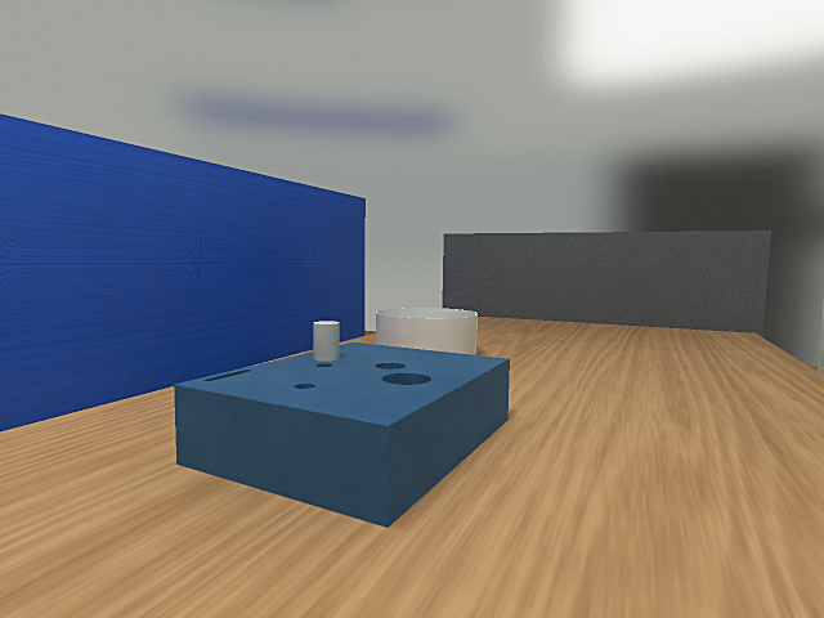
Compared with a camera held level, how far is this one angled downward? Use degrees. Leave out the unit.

6

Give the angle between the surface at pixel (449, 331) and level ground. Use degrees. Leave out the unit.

89

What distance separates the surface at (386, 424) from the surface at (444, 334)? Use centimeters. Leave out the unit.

40.5

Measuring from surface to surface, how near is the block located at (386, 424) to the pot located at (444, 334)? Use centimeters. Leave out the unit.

15.8

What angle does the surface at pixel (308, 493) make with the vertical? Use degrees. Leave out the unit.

0

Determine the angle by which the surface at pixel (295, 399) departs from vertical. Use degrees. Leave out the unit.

89

